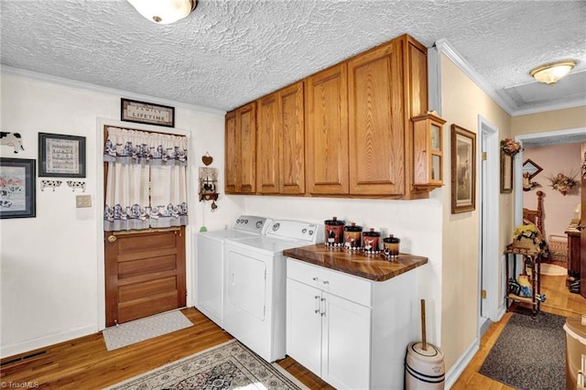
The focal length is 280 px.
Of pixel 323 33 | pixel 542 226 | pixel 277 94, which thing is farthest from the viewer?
pixel 542 226

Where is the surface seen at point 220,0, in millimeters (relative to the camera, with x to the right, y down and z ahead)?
(-381, -1019, 1458)

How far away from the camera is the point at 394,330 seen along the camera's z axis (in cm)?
175

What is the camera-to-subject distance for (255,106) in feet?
10.0

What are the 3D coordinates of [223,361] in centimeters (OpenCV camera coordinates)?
(-56, 135, 227)

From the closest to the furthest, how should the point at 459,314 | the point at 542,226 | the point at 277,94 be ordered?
the point at 459,314 < the point at 277,94 < the point at 542,226

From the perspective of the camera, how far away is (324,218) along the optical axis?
2750mm

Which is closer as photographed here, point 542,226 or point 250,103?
point 250,103

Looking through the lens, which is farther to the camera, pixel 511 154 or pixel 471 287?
pixel 511 154

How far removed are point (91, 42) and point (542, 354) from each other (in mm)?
4257

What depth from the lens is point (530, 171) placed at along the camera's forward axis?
19.0ft

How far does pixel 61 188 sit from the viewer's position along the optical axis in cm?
252

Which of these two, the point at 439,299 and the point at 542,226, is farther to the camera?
the point at 542,226

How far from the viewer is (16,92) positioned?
233 cm

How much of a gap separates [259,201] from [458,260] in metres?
2.22

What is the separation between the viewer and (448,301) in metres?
1.99

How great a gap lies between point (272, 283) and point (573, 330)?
180 centimetres

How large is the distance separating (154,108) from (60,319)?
7.22 feet

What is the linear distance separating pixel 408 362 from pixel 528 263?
2.51 metres

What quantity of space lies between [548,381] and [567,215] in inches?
195

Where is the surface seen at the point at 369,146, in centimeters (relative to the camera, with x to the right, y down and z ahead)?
(55, -35, 199)

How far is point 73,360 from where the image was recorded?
228 cm

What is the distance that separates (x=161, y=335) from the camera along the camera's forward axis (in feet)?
8.68
